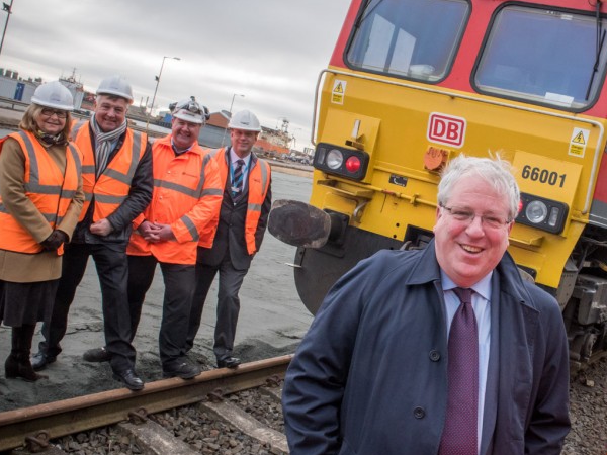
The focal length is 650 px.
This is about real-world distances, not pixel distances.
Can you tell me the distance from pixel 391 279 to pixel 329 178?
3.67 metres

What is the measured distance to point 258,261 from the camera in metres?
11.6

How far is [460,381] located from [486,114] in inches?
138

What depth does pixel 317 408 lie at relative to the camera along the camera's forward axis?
2106 millimetres

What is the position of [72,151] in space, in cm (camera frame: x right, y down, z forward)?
(-155, -52, 462)

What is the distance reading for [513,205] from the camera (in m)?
2.18

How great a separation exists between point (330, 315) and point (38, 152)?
2.98 metres

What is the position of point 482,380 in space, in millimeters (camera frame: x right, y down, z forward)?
(560, 482, 1973)

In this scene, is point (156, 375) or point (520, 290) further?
point (156, 375)

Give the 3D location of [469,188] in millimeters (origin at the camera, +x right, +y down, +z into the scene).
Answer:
(558, -131, 2111)

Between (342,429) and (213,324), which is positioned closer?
(342,429)

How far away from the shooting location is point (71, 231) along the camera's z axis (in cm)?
456

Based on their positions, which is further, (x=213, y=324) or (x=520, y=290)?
(x=213, y=324)

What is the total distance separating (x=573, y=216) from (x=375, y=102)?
1.97 m

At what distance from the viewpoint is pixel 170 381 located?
460cm

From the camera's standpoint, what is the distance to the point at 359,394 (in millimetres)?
2061

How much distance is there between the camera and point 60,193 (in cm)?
451

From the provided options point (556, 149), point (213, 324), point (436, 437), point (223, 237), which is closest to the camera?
point (436, 437)

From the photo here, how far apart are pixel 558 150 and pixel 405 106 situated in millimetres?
1355

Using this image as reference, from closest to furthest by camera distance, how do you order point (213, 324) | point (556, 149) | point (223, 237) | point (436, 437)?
point (436, 437), point (556, 149), point (223, 237), point (213, 324)

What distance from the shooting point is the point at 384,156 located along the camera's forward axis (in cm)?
551

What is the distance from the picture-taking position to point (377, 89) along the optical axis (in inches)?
220

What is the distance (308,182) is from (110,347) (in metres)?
29.4
